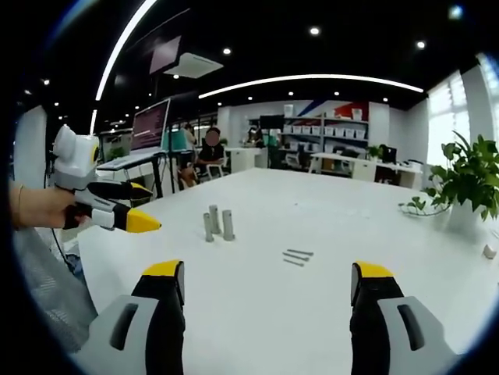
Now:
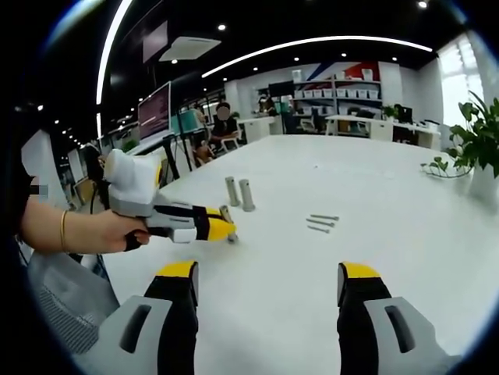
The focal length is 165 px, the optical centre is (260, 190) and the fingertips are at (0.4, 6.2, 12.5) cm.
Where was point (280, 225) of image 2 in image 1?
[257, 256]
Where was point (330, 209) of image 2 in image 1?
[306, 245]
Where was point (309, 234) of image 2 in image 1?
[284, 267]
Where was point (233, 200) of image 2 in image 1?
[214, 228]
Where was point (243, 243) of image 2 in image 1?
[221, 272]
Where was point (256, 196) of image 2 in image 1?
[236, 227]
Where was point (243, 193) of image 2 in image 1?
[225, 222]
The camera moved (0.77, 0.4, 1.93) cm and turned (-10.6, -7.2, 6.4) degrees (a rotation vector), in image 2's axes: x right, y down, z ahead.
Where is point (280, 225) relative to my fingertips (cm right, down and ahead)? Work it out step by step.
Same point in image 1: (257, 256)
Lens distortion: small
Corrected for the turn = (257, 256) rotated by (10.6, 7.2, -6.4) degrees = (283, 222)
Parallax in x = 283 - 280 = 3 px, too small to triangulate
Depth ~ 28.4 cm
Right of the camera = (x - centre x) * depth / focal length = (280 - 260) * 28.4 / 165 = 3.4 cm
Down from the camera = (y - centre y) * depth / focal length = (225 - 190) * 28.4 / 165 = 6.0 cm
From the fingertips = (right, down, depth) - fingertips = (3.4, 6.0, 28.4) - (0.4, 6.2, 12.5) = (3.0, -0.2, 15.9) cm
Between the fingers? no
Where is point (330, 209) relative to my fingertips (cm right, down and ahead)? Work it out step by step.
Same point in image 1: (306, 245)
Lens distortion: small
Corrected for the turn = (306, 245) rotated by (10.6, 7.2, -6.4) degrees = (331, 208)
Parallax in x = 331 - 330 = 1 px, too small to triangulate
Depth ~ 29.9 cm
Right of the camera ~ 13.7 cm
Down from the camera ~ 3.7 cm
From the fingertips = (right, down, depth) - fingertips = (13.7, 3.7, 29.9) - (0.4, 6.2, 12.5) = (13.3, -2.5, 17.4) cm
Between the fingers? no
